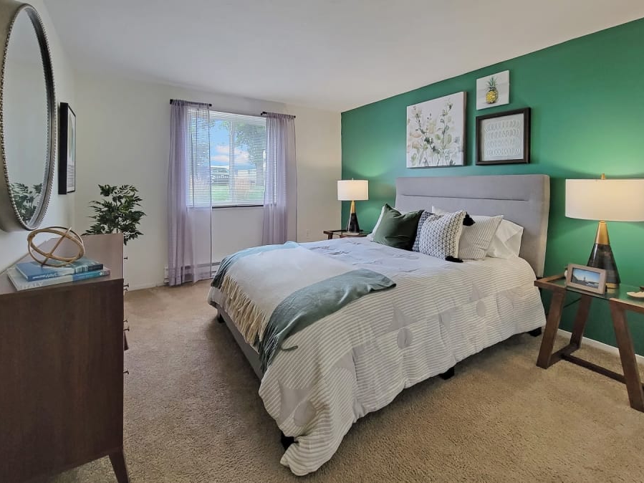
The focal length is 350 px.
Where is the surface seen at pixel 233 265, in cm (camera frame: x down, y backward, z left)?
(19, -274, 70)

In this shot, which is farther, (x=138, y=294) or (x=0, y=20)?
(x=138, y=294)

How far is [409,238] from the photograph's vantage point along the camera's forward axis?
3176 millimetres

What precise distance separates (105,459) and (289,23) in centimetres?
281

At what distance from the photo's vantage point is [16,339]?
1.12 m

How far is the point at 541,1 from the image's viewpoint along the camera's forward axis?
85.1 inches

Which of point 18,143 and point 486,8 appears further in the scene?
point 486,8

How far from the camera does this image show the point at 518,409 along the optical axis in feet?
6.41

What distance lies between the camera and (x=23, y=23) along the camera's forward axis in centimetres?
152

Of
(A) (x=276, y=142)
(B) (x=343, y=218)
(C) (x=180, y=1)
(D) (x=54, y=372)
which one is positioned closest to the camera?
(D) (x=54, y=372)

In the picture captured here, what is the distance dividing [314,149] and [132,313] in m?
3.29

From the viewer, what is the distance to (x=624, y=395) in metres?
2.08

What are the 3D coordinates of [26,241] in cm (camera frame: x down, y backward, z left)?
(0, -184, 157)

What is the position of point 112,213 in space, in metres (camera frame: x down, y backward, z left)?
(-0.25, -3.12, 1.88)

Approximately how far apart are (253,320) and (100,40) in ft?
8.65

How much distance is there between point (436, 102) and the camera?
150 inches

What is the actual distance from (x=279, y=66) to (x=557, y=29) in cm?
229

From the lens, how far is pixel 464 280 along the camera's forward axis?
2370mm

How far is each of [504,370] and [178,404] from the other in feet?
6.82

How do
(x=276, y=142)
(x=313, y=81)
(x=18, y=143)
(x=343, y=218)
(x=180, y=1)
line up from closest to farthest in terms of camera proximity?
1. (x=18, y=143)
2. (x=180, y=1)
3. (x=313, y=81)
4. (x=276, y=142)
5. (x=343, y=218)

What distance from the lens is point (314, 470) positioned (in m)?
1.50

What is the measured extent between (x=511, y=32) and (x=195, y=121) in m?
3.34

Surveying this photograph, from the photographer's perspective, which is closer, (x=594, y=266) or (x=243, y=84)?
(x=594, y=266)
